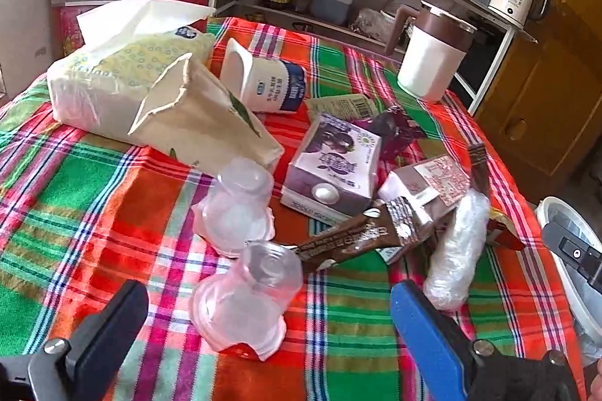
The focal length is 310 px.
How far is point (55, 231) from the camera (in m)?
0.145
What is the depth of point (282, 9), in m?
1.059
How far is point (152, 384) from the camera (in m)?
0.106
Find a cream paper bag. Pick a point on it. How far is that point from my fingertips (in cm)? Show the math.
Where the fingertips would meet: at (267, 275), depth ≈ 13.1 cm
Cream paper bag: at (191, 117), depth ≈ 17.3 cm
Forward = object depth - fingertip depth = 17.3 - 13.1 = 4.2 cm
Right of the fingertips ≈ -4.5 cm
Down from the fingertips ≈ -8.1 cm
Distance = √(forward² + right² + down²) = √(4.2² + (-4.5)² + (-8.1)²) = 10.2 cm
